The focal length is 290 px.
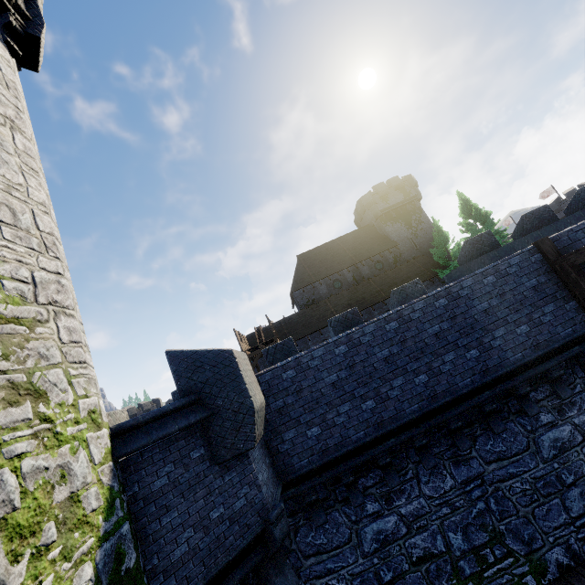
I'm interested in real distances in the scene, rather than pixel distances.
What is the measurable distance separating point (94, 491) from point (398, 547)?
23.0 feet

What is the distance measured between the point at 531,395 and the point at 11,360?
10587 millimetres

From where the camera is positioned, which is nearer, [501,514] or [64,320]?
[64,320]

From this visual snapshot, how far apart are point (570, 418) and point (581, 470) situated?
3.92ft

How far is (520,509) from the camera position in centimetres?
705

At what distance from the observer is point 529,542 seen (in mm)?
6879

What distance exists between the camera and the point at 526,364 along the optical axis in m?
7.43

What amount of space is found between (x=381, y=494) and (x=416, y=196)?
39934 millimetres

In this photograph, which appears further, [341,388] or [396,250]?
[396,250]

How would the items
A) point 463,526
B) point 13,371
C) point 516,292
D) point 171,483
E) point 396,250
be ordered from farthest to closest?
point 396,250
point 516,292
point 463,526
point 171,483
point 13,371

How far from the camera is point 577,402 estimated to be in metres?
7.61

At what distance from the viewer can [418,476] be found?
7.32m

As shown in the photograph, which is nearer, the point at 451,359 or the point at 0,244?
the point at 0,244

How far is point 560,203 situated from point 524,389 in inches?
2114

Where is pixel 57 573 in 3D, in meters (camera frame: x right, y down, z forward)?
(-2.22, 2.65, 2.76)

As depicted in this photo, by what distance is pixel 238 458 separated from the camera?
5441 millimetres

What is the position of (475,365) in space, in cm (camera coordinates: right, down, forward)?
(468, 186, 747)

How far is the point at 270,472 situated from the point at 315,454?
1210 millimetres

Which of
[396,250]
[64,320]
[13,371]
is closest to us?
[13,371]

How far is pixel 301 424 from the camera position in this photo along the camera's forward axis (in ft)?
23.9

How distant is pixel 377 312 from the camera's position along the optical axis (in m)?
33.4

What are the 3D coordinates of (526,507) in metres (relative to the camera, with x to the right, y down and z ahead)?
(5.64, 5.20, 7.06)

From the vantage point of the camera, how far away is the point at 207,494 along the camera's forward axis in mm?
4855
